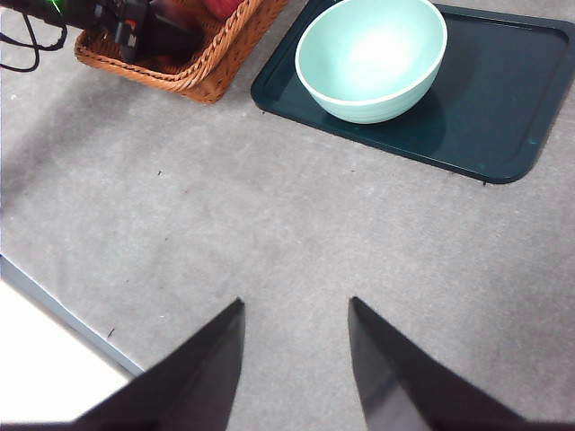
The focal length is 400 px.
What is the remaining forward travel for the fingers to reach the basket at (202, 80) in centimetres? Round it.
29 centimeters

Relative to the gripper, where exactly is the teal bowl at (370, 54): left/right, above/below, ahead/behind in centimetres? Round it.
right 7 centimeters, up 7 centimeters, forward 31 centimeters

Could you tell me the side and height adjustment to line the gripper up with the basket at (202, 80) in centimetres? Round it.
left 8 centimeters, up 5 centimeters

